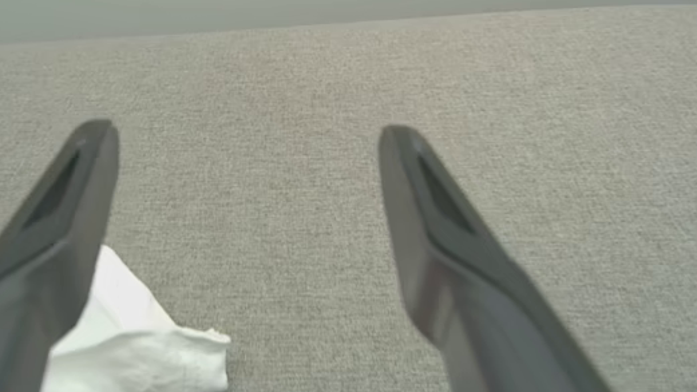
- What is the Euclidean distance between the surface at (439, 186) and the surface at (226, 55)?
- Approximately 354mm.
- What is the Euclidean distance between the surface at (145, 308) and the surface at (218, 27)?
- Approximately 491mm.
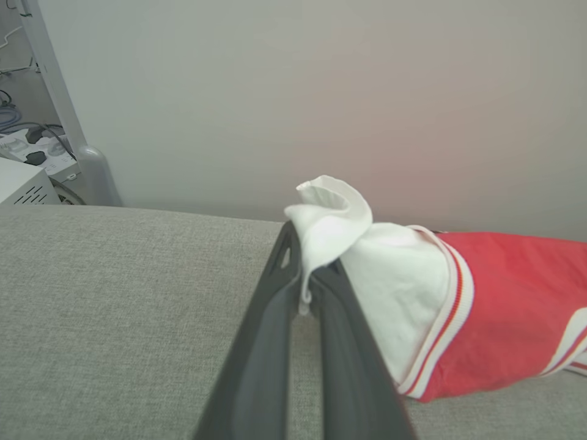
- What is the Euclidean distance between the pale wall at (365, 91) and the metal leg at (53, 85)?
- Approximately 399mm.
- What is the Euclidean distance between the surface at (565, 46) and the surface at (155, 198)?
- Approximately 585mm.
